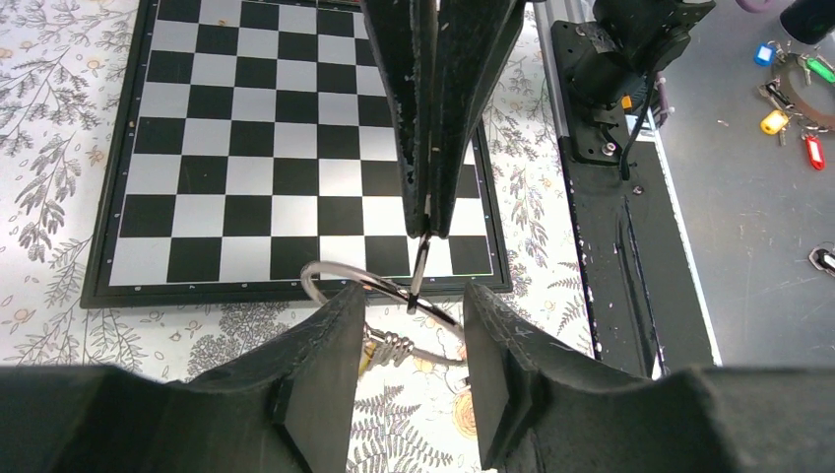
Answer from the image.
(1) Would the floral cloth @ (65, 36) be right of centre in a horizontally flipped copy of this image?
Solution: yes
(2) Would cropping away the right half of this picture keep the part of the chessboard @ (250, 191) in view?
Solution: yes
